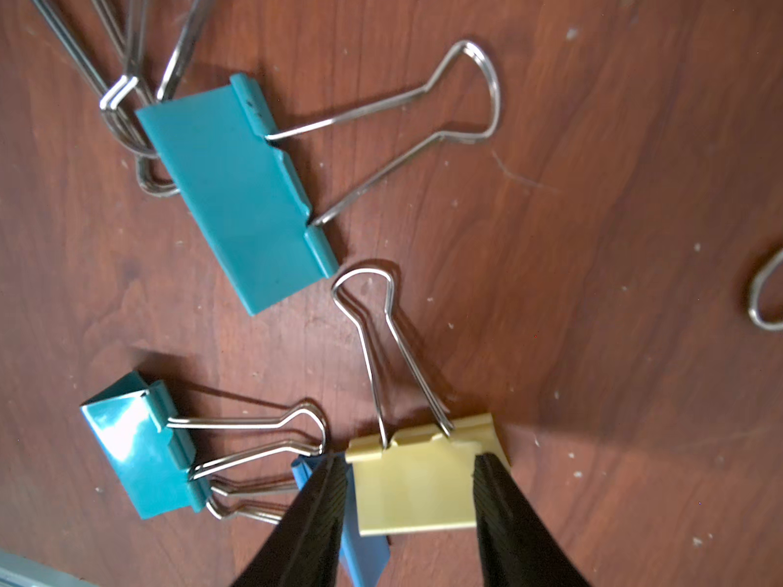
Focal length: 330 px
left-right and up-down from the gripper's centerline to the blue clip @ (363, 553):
Left 1.8 cm, then down 4.5 cm.
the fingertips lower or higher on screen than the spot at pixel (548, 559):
Higher.
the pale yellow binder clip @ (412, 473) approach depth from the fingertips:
0.7 cm.
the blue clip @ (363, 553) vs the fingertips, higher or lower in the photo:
Lower.
